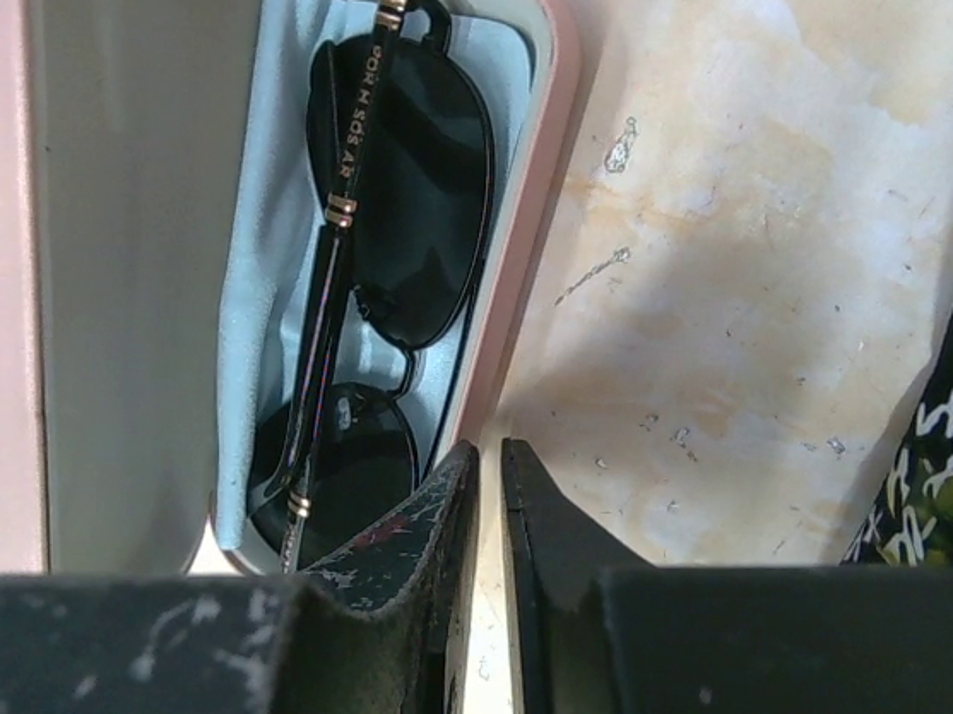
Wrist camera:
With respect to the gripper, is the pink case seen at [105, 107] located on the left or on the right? To bring the tool in line with the pink case seen at [105, 107], nudge it left.
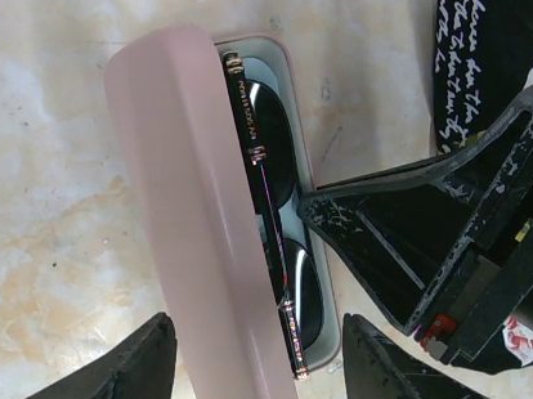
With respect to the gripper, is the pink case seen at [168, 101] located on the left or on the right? To bring the tool in line with the pink case seen at [168, 101], nudge it left.
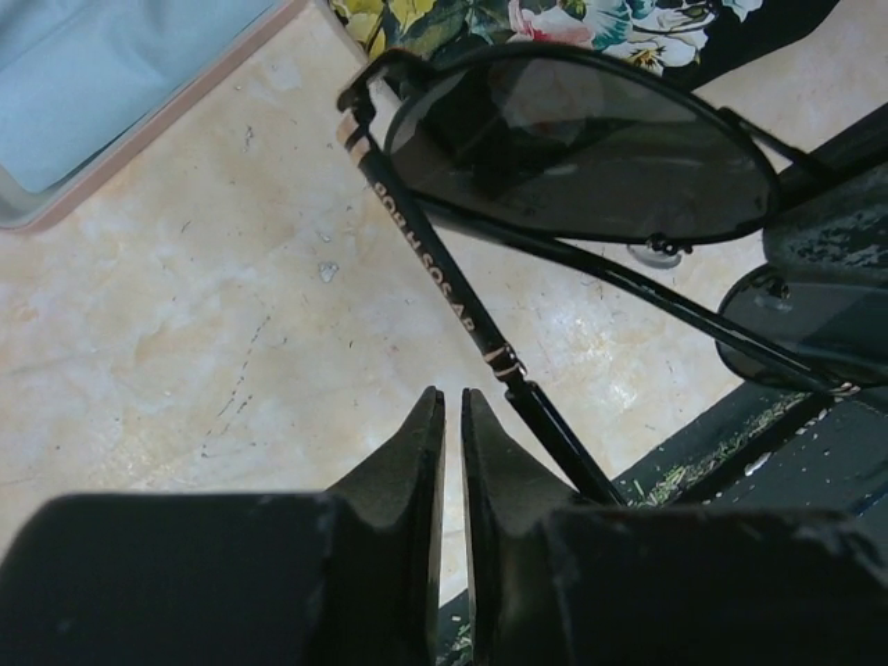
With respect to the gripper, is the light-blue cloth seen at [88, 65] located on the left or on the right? To bring the tool in line with the light-blue cloth seen at [88, 65], nudge it left.
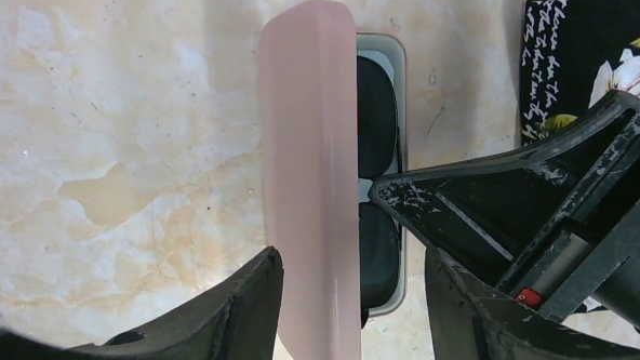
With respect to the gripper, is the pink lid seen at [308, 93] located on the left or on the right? To bring the tool in line with the pink lid seen at [308, 93], nudge it left.
